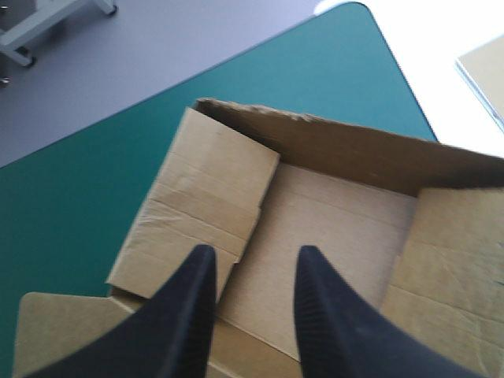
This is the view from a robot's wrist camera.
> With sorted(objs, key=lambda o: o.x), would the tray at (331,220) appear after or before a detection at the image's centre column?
after
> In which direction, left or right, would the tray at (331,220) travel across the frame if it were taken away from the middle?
right
